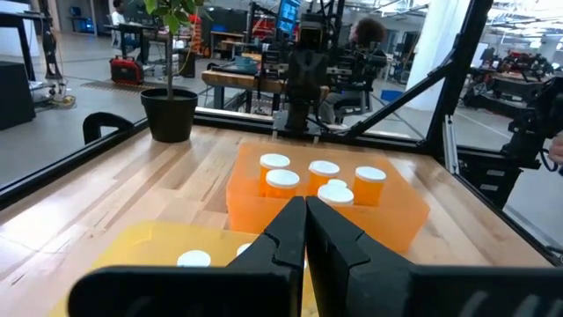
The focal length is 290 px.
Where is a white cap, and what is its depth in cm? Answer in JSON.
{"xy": [332, 194], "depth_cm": 36.0}
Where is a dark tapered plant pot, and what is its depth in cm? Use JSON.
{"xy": [171, 114], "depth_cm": 60.3}
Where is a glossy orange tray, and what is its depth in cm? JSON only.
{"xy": [391, 221], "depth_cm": 35.0}
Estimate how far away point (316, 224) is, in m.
0.084
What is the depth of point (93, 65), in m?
5.049
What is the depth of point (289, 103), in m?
0.745
